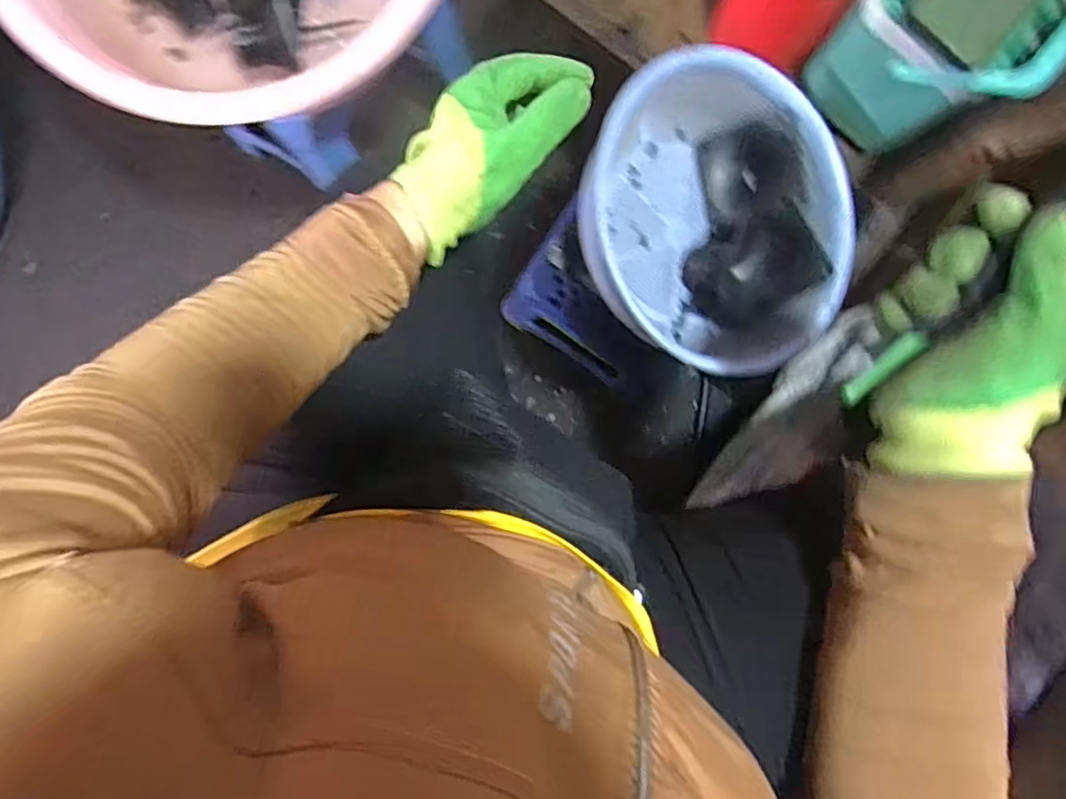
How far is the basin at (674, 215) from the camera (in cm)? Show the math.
Endpoints: (717, 45), (717, 376)
Real size ≈ 29.5 cm
Apparent size = 376 − 45 = 331 px
Focal length ≈ 620 px
Depth = focal length × real size / apparent size = 620 × 29.5 / 331 = 55.3 cm
